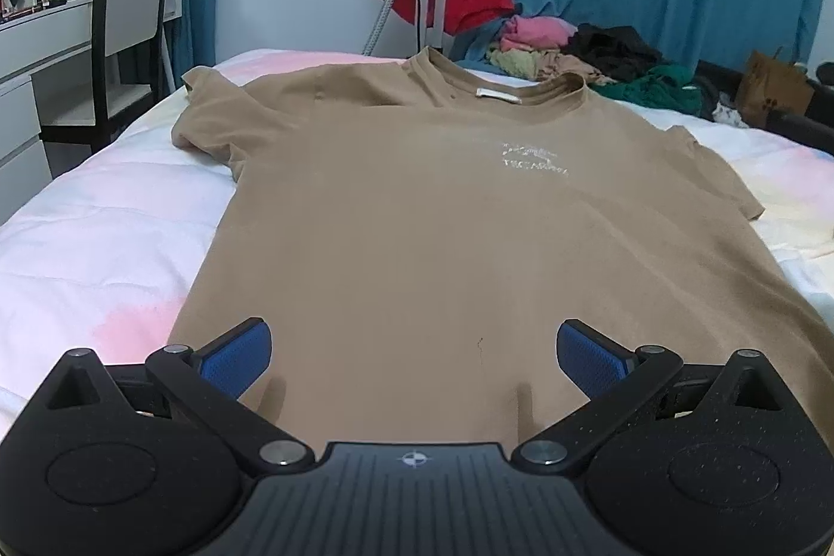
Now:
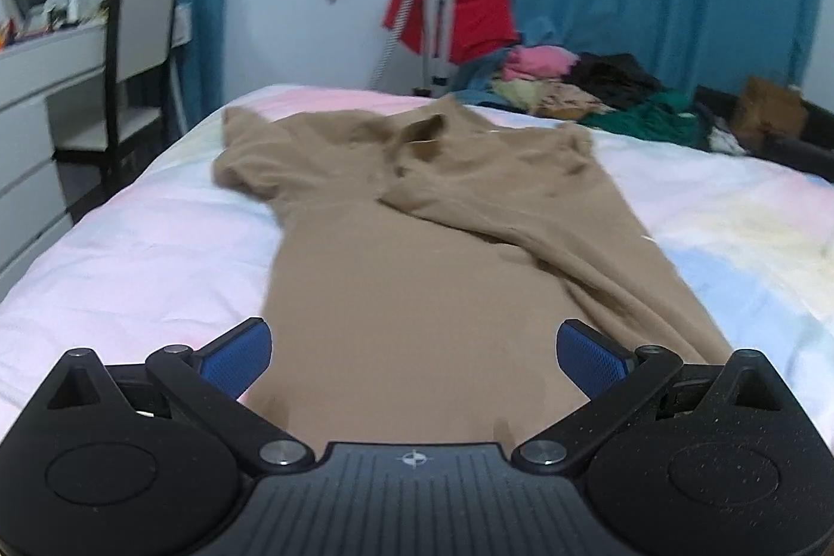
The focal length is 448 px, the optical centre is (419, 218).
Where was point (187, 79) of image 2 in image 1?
[179, 55]
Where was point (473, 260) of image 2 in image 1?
[447, 221]
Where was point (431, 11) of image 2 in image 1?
out of view
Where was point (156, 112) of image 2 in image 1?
[147, 88]
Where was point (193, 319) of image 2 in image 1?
[135, 283]
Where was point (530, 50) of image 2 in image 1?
[527, 20]
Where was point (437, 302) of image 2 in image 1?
[402, 267]
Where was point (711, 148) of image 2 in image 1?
[715, 120]
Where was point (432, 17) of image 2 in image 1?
out of view
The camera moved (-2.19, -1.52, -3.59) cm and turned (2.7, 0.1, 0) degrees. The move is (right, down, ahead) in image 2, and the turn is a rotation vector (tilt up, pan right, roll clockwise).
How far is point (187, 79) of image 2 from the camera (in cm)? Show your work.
Match in image 1: (179, 55)
Lens distortion: too large to triangulate
Depth by eye ≈ 165.7 cm
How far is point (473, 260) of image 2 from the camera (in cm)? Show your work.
Match in image 1: (447, 221)
Lens distortion: small
Without the rotation = (447, 221) rotated by (-2.7, -0.1, 0) degrees = (446, 242)
Shift in x = 446 - 473 = -27 px
Pixels from centre = 446 - 419 = 27 px
Depth = (focal length × move right - pixels from centre × move ahead) / shift = (448 × (-2.19) - 27 × (-3.59)) / (-27) = (-981.12 - (-96.93)) / (-27) = -884.19 / (-27) = 32.7 cm
